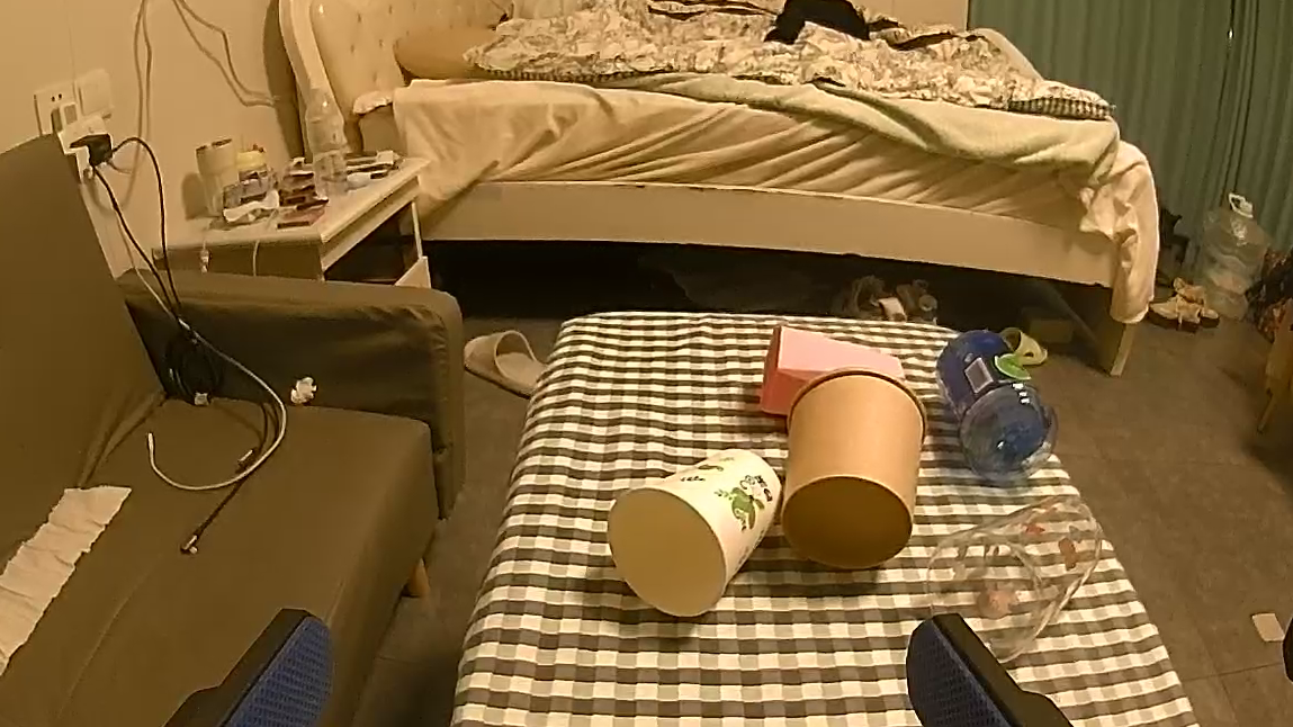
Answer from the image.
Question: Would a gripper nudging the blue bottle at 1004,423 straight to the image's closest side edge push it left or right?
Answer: Right

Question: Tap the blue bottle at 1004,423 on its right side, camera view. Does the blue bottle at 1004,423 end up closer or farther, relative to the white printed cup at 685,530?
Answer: Closer

